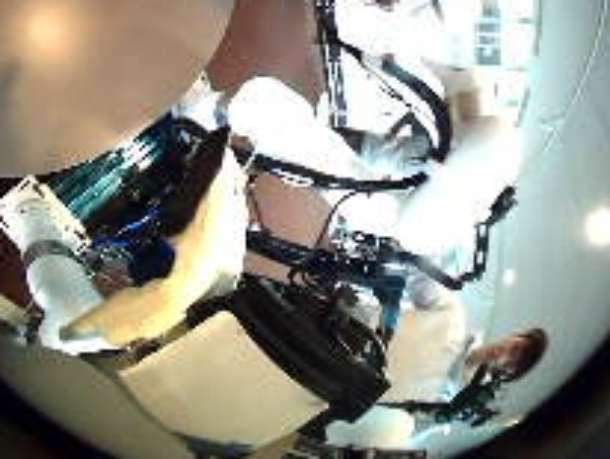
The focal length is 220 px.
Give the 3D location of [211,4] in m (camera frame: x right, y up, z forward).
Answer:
(-0.215, 0.455, 0.286)

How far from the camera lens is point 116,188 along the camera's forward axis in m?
0.399

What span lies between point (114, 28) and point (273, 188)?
2.131 m

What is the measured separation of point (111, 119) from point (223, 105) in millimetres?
222

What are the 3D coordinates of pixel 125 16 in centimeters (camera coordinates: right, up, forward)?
(-30.5, 28.7, 17.7)

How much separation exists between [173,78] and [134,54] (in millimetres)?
95

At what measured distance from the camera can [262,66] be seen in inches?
58.43

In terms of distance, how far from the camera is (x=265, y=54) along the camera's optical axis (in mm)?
1452

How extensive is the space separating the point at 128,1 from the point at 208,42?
208mm

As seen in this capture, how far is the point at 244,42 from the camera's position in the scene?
119.6 cm

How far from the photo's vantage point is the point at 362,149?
1.584 meters

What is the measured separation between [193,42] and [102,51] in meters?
0.203

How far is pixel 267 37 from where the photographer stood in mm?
1383

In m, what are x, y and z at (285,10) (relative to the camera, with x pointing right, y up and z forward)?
(-0.161, 2.018, 1.421)

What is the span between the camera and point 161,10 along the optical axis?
215mm

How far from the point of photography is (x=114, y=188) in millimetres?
393

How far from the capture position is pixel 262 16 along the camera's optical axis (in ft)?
3.971

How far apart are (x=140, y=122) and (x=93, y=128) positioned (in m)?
0.091
